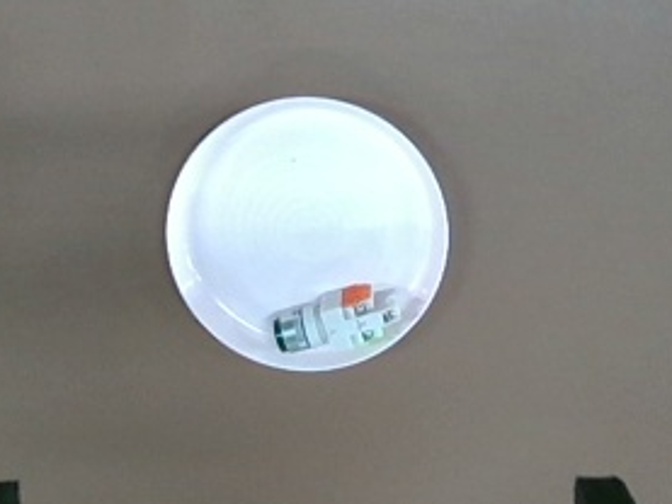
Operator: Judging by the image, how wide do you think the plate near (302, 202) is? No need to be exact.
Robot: 0.18 metres
